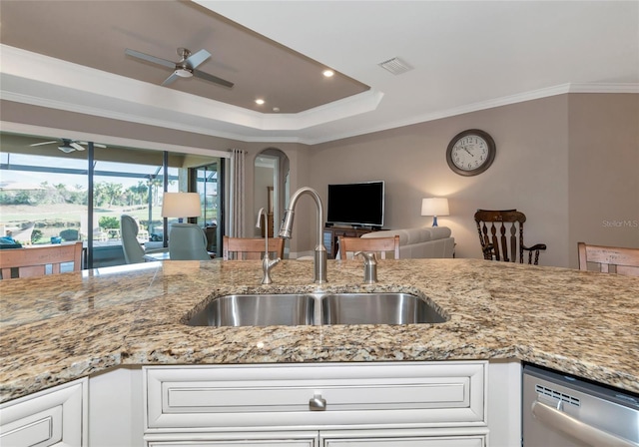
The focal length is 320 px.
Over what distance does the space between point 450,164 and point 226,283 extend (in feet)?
13.7

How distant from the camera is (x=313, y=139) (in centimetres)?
639

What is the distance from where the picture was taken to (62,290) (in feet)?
3.76

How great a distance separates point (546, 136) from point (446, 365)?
4.11 meters

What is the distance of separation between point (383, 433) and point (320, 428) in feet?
0.44

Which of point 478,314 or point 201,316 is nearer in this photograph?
point 478,314

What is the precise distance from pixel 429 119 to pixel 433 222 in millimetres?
1549

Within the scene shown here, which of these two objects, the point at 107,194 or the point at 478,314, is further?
the point at 107,194

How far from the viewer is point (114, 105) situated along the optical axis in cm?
438

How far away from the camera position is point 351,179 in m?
5.93

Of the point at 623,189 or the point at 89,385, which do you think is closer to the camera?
the point at 89,385

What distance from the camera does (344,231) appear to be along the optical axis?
554 centimetres

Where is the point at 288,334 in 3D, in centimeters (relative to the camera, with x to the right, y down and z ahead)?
(-7, 26, 75)

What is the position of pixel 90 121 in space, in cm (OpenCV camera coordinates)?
(-325, -145, 457)

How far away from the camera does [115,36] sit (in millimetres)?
3131

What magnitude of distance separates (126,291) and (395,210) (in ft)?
15.1

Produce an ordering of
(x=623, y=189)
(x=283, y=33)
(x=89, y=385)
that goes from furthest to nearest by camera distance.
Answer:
1. (x=623, y=189)
2. (x=283, y=33)
3. (x=89, y=385)

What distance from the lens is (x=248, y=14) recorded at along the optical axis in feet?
7.54

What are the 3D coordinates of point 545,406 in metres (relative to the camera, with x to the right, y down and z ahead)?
(0.45, 0.37, 0.64)

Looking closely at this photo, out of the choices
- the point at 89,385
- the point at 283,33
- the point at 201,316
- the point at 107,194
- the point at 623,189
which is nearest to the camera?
the point at 89,385

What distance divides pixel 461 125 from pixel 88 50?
180 inches

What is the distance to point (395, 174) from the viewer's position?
17.4 ft

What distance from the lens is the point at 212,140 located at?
19.3 ft
